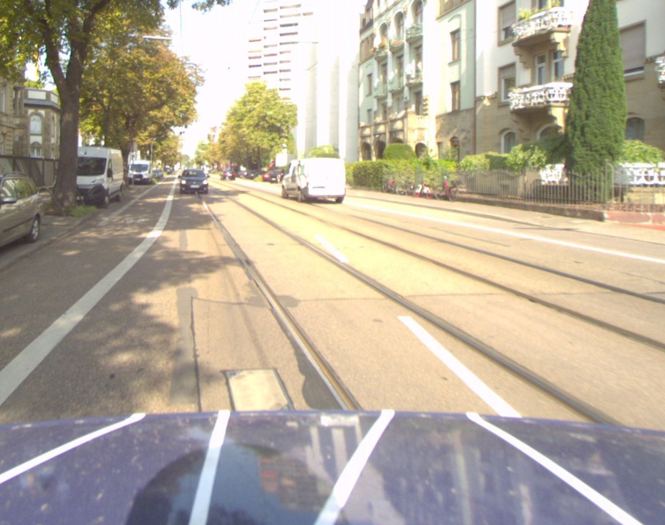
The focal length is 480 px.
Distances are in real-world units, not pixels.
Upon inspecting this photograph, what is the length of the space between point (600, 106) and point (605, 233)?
4341 millimetres

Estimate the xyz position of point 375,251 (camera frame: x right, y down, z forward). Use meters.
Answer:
(0.73, -0.26, 10.08)

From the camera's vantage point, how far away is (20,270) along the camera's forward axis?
7581 millimetres

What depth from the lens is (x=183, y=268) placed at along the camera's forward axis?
774 cm

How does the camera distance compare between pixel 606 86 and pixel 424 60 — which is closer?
pixel 606 86

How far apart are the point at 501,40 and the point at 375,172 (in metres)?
10.3

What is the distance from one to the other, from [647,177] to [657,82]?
3685 millimetres

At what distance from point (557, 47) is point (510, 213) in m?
11.1

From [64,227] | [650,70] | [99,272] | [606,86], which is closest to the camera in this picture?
[99,272]

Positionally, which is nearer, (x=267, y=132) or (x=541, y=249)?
(x=541, y=249)

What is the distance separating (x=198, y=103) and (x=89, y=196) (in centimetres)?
4957

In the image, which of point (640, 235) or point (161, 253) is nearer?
point (161, 253)

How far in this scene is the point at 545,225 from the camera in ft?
53.0

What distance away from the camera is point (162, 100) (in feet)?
110

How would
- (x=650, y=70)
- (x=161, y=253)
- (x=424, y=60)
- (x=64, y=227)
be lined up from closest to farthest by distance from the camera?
1. (x=161, y=253)
2. (x=64, y=227)
3. (x=650, y=70)
4. (x=424, y=60)

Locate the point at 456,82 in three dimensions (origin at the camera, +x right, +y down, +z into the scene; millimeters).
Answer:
(8138, -12143, 33547)

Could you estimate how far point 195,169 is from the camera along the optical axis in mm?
28021

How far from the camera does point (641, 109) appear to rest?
21.6 metres

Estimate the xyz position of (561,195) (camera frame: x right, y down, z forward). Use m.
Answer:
(8.53, -2.78, 20.99)

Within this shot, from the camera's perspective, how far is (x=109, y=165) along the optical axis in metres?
17.5

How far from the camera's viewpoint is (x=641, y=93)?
21.5 m

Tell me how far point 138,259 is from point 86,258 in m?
1.15

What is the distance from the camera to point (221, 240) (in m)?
10.9
